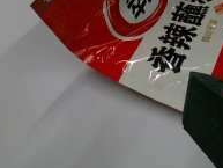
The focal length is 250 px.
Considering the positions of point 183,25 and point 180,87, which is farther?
point 183,25

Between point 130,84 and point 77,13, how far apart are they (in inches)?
2.74

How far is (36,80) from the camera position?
21.5 centimetres

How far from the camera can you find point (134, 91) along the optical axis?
0.703ft

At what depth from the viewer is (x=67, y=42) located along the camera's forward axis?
7.46 inches

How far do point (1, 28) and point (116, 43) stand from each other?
126mm

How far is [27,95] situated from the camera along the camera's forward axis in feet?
0.67

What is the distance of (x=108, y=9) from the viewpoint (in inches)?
8.05

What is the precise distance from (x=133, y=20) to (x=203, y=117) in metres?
0.15

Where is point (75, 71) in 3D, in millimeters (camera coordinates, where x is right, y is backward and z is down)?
(-32, -222, -11)

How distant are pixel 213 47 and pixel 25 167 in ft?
0.58

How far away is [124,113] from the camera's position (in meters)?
0.20

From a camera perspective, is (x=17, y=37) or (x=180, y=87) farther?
(x=17, y=37)

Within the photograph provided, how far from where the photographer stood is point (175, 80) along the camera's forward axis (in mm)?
213

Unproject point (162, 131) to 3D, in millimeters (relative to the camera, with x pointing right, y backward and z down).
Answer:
(36, -197, 34)

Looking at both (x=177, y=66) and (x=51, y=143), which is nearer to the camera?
(x=51, y=143)

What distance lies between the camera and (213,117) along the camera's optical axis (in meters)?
0.09
